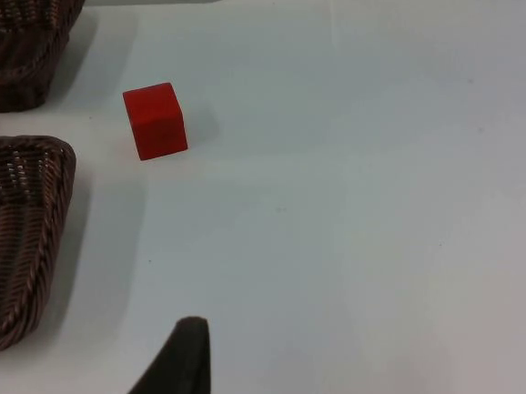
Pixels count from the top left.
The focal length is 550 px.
Please check if the red cube's width goes beyond 12 cm. No.
Can you tell how far the red cube is from the camera (centimetres)? Tell me briefly. 51.3 cm from the camera.
